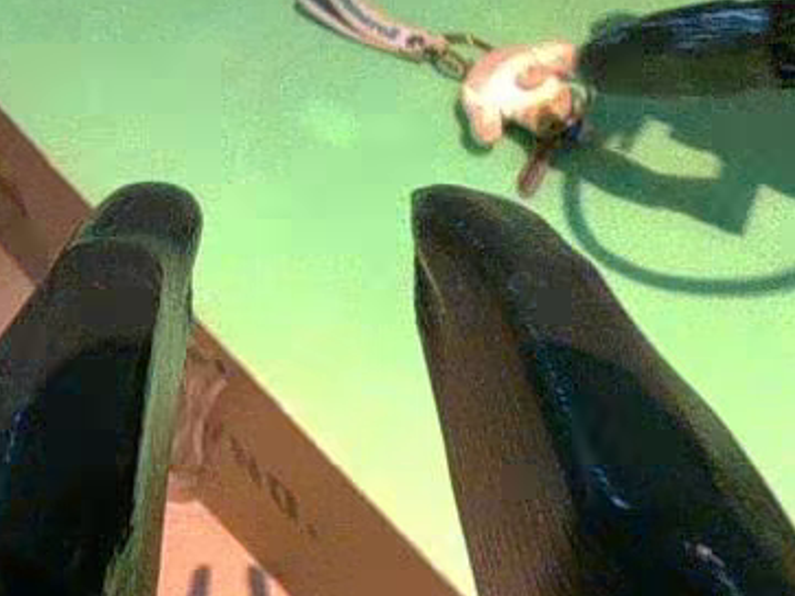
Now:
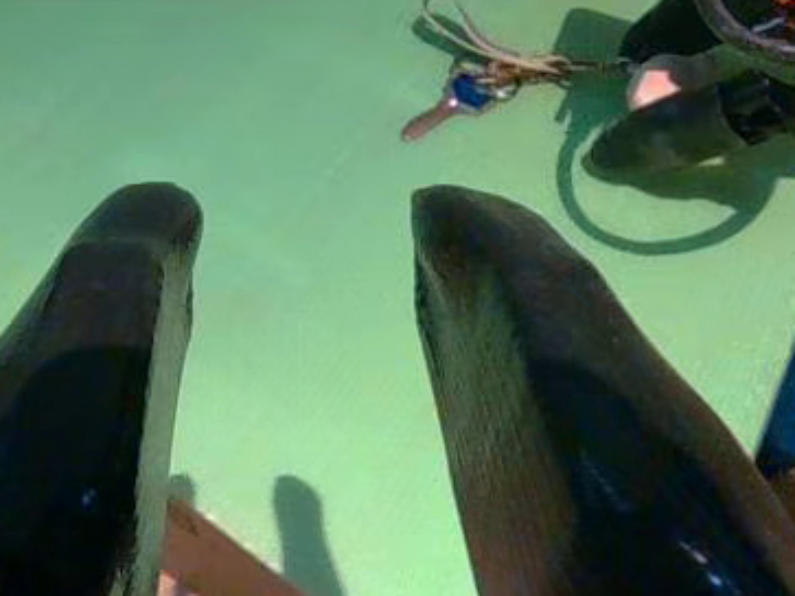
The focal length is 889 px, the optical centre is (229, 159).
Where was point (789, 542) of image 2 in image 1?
on the gripper
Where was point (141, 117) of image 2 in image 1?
[336, 65]
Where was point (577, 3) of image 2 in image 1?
out of view
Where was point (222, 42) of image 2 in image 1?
[431, 3]
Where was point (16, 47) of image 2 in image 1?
out of view
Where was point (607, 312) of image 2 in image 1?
on the gripper
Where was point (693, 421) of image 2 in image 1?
on the gripper
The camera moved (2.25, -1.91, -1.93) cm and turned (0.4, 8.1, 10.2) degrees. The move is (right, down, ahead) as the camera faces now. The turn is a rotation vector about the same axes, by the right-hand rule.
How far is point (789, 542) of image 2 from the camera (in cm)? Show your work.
Same point in image 1: it moves with the camera, so can't triangulate
Depth: about 5.7 cm
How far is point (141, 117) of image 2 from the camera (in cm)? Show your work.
Same point in image 1: (336, 65)
Lens distortion: small
Corrected for the turn = (336, 65) rotated by (-0.4, -8.1, -10.2) degrees = (193, 66)
Disparity in x = 193 - 141 = 52 px
Pixels from centre = 193 - 229 = -36 px
Depth = (focal length * move right - pixels from centre * move ahead) / disparity = (889 * 2.25 - (-36) * (-1.93)) / 52 = (2000.25 - 69.48) / 52 = 1930.77 / 52 = 37.1 cm
